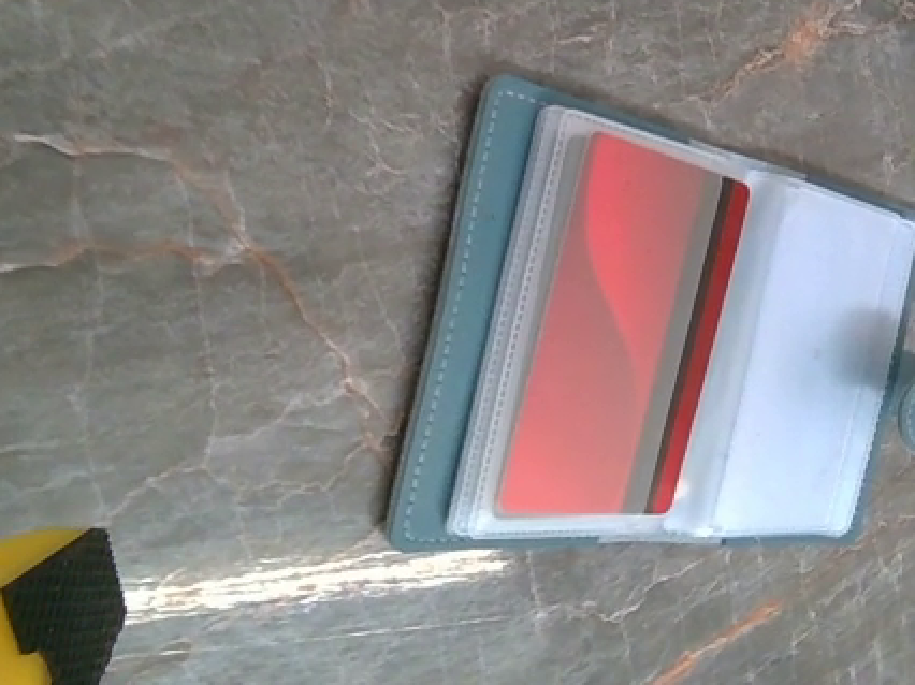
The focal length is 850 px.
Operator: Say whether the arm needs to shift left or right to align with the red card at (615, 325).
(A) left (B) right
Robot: B
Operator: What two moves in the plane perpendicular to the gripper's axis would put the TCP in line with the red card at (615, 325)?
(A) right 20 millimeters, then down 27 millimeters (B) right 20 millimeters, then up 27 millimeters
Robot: A
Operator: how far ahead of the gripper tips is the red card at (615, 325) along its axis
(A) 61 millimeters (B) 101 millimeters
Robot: B
